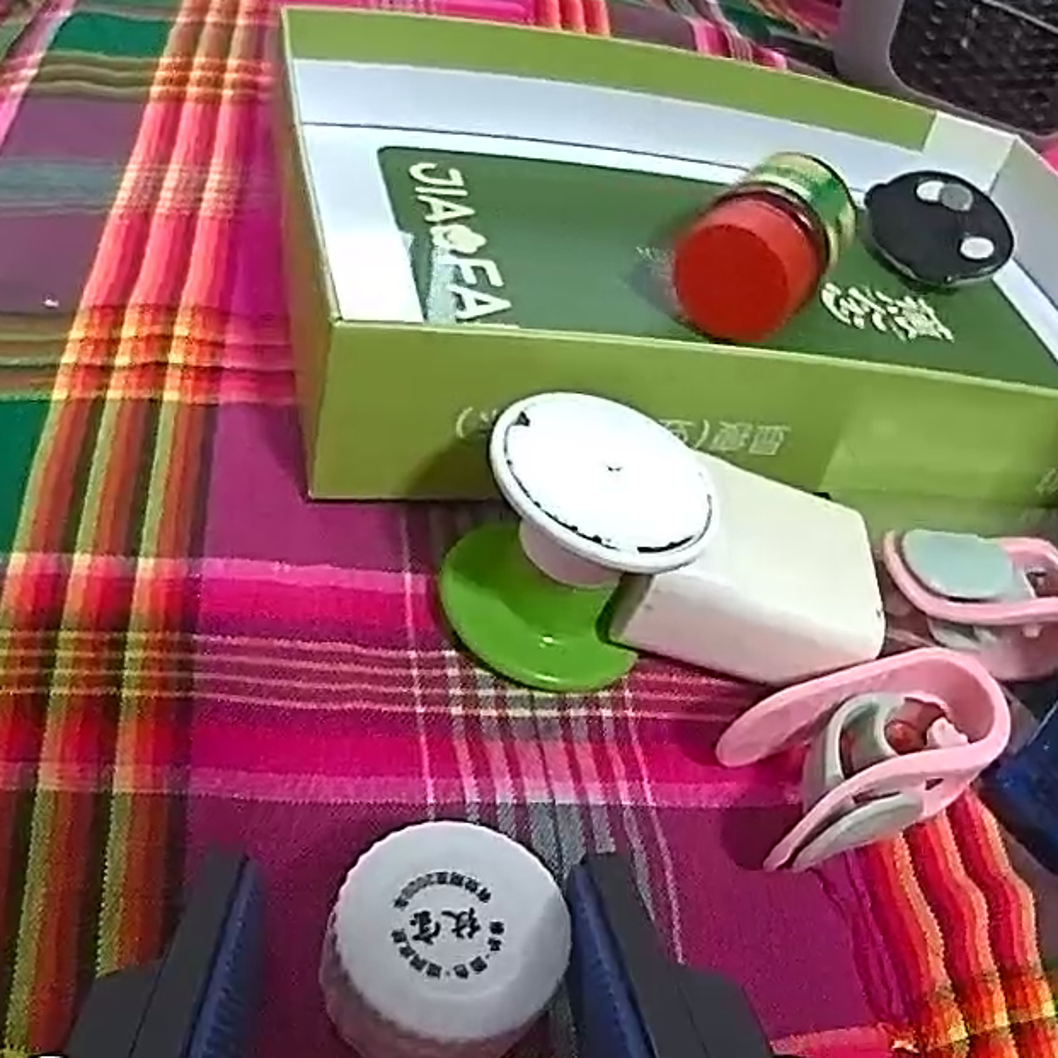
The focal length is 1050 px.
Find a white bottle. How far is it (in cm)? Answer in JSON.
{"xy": [442, 941], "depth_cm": 11.1}
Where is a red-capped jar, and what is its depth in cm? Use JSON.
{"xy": [757, 244], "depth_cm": 19.8}
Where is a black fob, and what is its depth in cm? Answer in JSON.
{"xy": [936, 229], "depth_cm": 25.4}
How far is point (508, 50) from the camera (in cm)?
24.8
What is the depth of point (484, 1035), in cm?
10.6
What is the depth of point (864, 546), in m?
0.159
